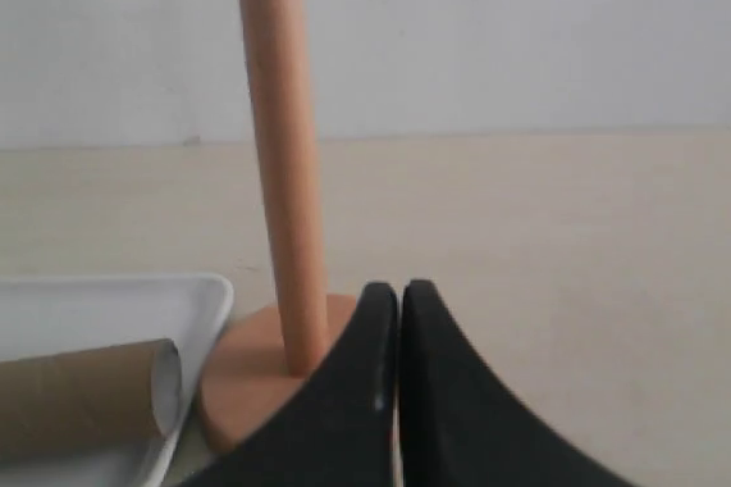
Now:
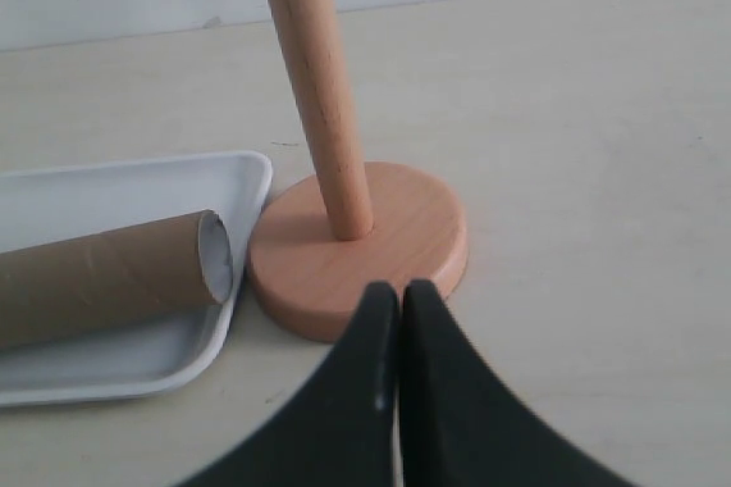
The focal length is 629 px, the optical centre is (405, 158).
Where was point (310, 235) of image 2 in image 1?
[264, 367]
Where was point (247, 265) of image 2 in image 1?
[197, 396]
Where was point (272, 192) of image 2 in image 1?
[230, 320]
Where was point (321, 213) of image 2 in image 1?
[278, 344]
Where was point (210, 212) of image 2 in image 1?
[167, 340]
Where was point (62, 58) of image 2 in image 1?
[36, 164]
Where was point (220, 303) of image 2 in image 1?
[164, 435]
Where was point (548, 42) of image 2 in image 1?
[507, 184]
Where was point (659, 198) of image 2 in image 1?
[605, 348]
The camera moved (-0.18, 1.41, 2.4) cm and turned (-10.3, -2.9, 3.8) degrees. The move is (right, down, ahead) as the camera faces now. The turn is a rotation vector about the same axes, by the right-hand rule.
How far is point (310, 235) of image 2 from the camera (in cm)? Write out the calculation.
Match in image 1: (264, 367)
Lens distortion: small
Without the rotation = (264, 367) rotated by (10.3, 2.9, -3.8) degrees = (312, 253)
Disparity in y = 253 - 235 = 18 px
Pixels from centre = 253 - 158 = 95 px
Depth = (focal length * move down - pixels from centre * move ahead) / disparity = (629 * 1.41 - 95 * 2.4) / 18 = (886.89 - 228) / 18 = 658.89 / 18 = 36.6 cm
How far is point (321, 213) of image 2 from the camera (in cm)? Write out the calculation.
Match in image 1: (278, 344)
Lens distortion: small
Without the rotation = (278, 344) rotated by (10.3, 2.9, -3.8) degrees = (323, 232)
Disparity in y = 232 - 213 = 19 px
Pixels from centre = 232 - 158 = 74 px
Depth = (focal length * move down - pixels from centre * move ahead) / disparity = (629 * 1.41 - 74 * 2.4) / 19 = (886.89 - 177.6) / 19 = 709.29 / 19 = 37.3 cm
